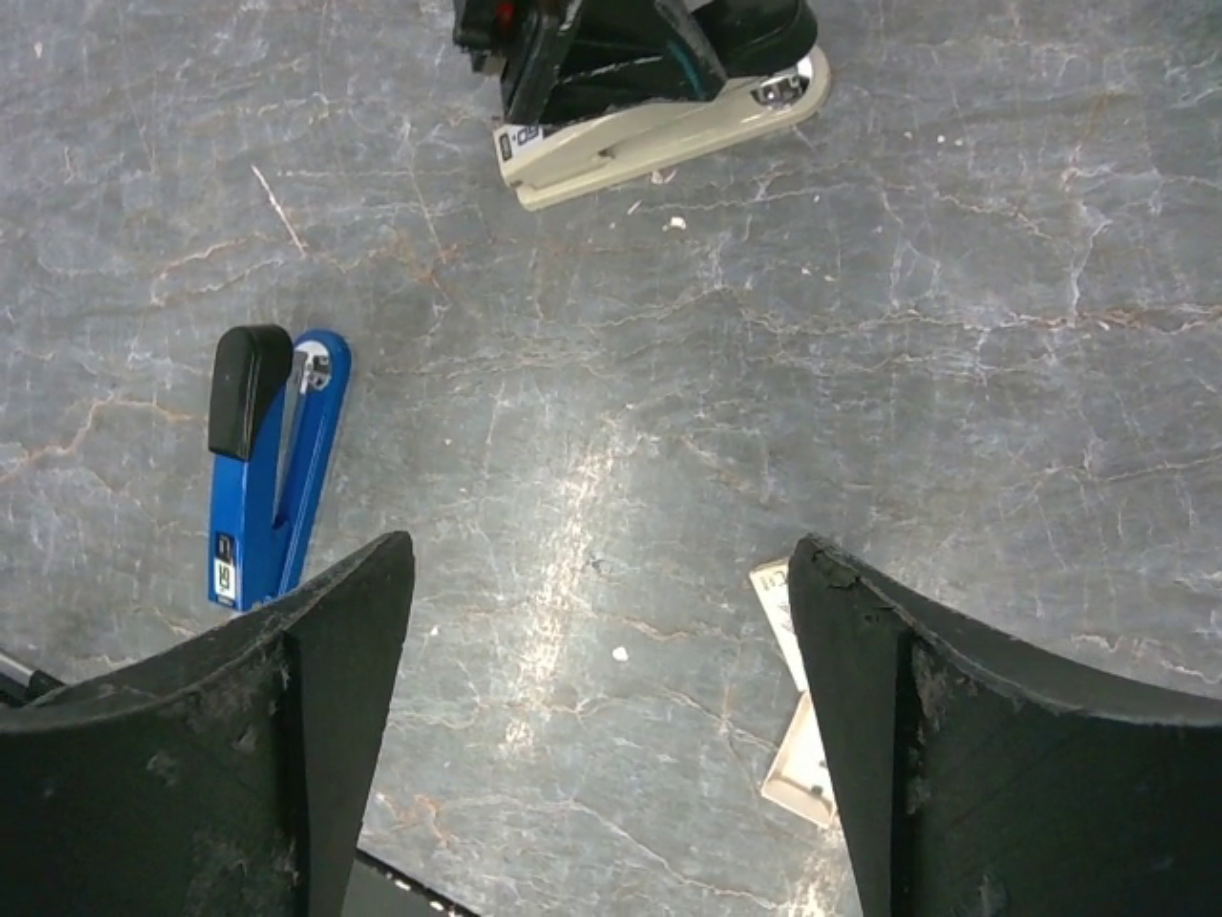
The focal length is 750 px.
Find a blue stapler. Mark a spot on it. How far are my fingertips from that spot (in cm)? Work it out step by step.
Where the fingertips would meet: at (597, 549), depth ≈ 14.9 cm
Blue stapler: at (268, 469), depth ≈ 37.1 cm
Forward = object depth − fingertip depth = 37.1 − 14.9 = 22.2 cm
Right of the fingertips ≈ -16.7 cm
Down from the fingertips ≈ -1.4 cm
Distance = √(forward² + right² + down²) = √(22.2² + (-16.7)² + (-1.4)²) = 27.8 cm
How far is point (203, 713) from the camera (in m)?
0.07
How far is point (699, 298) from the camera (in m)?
0.35
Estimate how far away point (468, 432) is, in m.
0.38
